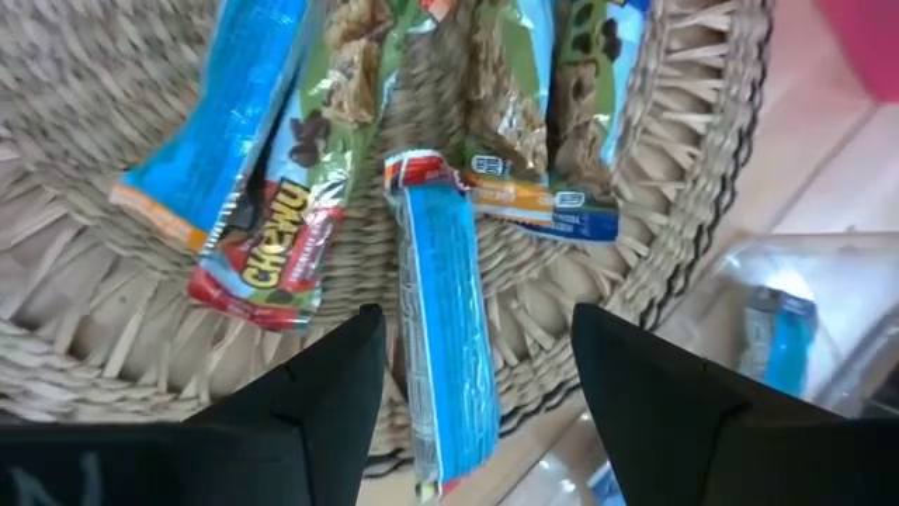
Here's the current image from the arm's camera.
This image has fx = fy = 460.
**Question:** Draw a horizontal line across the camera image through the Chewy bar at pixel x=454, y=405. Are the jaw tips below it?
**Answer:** No

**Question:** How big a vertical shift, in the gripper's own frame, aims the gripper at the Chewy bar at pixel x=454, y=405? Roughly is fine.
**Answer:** Down by 54mm

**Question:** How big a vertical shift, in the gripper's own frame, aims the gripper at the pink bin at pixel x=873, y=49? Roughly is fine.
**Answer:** Up by 69mm

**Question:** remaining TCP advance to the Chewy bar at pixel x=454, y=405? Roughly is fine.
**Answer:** About 38mm

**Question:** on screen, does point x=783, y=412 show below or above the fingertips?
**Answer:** Below

